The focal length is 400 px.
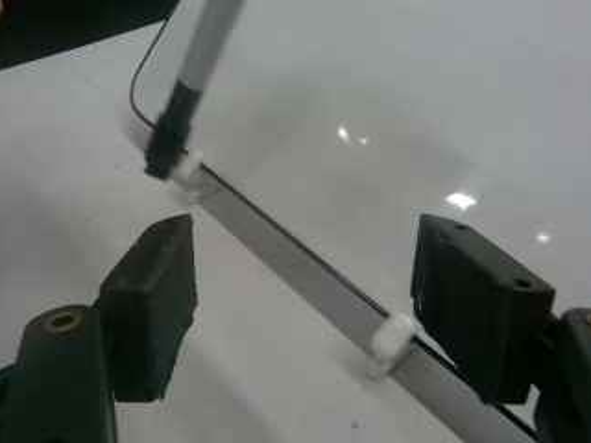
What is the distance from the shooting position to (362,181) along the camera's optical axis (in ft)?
0.696

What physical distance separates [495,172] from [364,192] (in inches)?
2.36

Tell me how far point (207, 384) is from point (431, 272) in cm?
14.7

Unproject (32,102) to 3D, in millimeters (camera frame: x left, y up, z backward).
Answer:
(262, 119, -380)

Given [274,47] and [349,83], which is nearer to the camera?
[349,83]

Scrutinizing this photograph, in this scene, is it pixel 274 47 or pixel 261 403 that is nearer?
pixel 261 403

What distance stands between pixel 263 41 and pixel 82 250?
0.183 m

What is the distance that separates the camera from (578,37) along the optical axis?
0.181 meters

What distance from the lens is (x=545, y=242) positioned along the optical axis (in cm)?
17.0

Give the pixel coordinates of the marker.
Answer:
(194, 76)

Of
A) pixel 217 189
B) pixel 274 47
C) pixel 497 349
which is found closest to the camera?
pixel 497 349

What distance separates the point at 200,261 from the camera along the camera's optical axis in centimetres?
25.3

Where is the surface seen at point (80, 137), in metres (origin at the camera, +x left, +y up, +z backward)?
(0.190, 0.074, -0.341)

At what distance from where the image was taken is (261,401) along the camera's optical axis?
196 mm

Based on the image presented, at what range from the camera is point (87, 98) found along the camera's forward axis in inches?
15.18

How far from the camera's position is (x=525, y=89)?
0.186 meters

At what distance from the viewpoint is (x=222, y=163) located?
260mm

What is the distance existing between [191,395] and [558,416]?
0.170 metres
